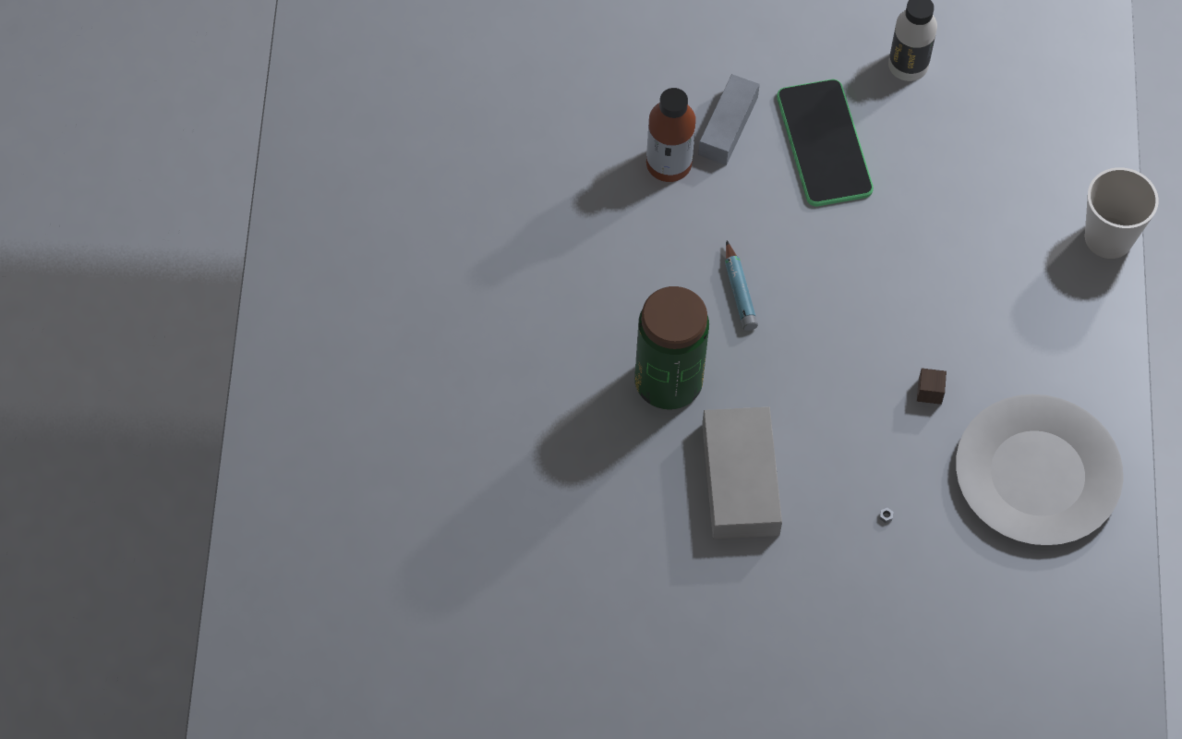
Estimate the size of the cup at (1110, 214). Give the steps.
Physical size ≈ 9.5 cm
Edge pixels: (1089, 247), (1139, 173)
Size in pixels = √((1139 - 1089)² + (247 - 173)²) = 89 px
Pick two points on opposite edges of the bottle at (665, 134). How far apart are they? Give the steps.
Physical size ≈ 4.8 cm
Edge pixels: (648, 133), (693, 136)
Size in pixels = √((693 - 648)² + (136 - 133)²) = 45 px
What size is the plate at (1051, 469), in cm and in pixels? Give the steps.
Physical size ≈ 17.3 cm
Edge pixels: (956, 469), (1122, 469)
Size in pixels = 1122 - 956 = 166 px
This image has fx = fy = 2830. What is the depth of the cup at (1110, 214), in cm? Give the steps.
Distance = focal length × physical size / size in pixels = 2830 × 9.5 / 89 = 302.1 cm
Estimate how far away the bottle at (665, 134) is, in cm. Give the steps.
Distance = focal length × physical size / size in pixels = 2830 × 4.8 / 45 = 301.9 cm
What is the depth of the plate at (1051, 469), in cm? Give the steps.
Distance = focal length × physical size / size in pixels = 2830 × 17.3 / 166 = 294.9 cm
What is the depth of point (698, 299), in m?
2.860
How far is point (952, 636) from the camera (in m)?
2.853
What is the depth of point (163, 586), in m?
3.758
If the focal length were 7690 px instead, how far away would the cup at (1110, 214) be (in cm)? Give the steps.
Distance = focal length × physical size / size in pixels = 7690 × 9.5 / 89 = 820.8 cm
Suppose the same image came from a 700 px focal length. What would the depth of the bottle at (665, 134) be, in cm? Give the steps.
Distance = focal length × physical size / size in pixels = 700 × 4.8 / 45 = 74.7 cm
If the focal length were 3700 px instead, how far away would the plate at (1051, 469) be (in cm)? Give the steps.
Distance = focal length × physical size / size in pixels = 3700 × 17.3 / 166 = 385.6 cm
